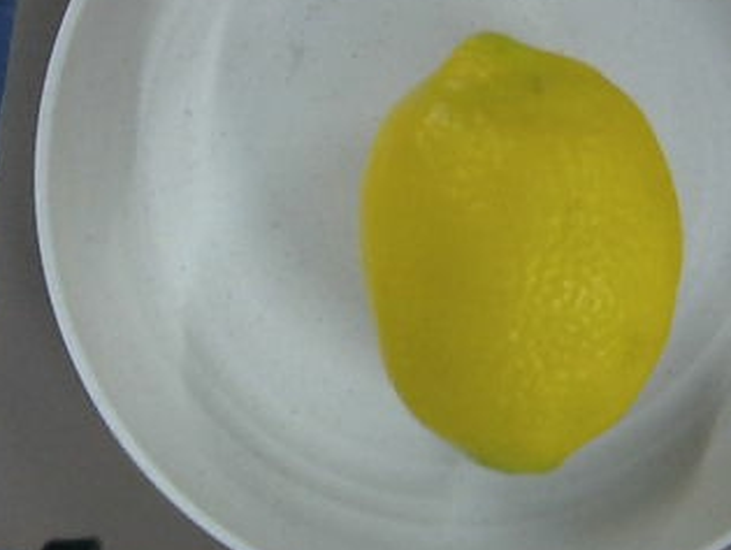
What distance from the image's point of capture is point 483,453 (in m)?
0.22

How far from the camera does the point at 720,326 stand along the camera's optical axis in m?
0.27

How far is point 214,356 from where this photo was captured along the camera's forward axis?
0.847ft

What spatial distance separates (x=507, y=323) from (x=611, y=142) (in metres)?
0.04

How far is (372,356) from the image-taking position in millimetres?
264

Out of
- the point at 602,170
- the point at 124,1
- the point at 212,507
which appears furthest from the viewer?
the point at 212,507

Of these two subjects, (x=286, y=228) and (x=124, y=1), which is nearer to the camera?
(x=124, y=1)

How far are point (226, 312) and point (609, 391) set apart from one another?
9.4 cm

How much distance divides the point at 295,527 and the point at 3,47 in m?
0.13

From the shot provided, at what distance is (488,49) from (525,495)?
0.12 metres

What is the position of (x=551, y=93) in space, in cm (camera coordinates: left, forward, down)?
(-3.5, 20.2, -3.4)

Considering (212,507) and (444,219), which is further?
(212,507)

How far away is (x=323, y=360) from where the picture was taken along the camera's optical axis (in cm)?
26.3

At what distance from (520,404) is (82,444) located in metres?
0.12

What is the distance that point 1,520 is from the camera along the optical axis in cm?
27.1

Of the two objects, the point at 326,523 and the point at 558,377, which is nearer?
the point at 558,377

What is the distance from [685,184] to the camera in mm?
261

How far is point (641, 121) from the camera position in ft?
0.69

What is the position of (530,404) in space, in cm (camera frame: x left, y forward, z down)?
(-3.1, 20.7, 2.4)

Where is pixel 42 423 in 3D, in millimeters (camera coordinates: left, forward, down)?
(79, 266, 36)

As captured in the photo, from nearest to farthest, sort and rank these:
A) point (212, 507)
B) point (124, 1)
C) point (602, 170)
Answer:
1. point (602, 170)
2. point (124, 1)
3. point (212, 507)

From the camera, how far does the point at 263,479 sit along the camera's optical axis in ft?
0.85

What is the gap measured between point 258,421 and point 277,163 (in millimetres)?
62
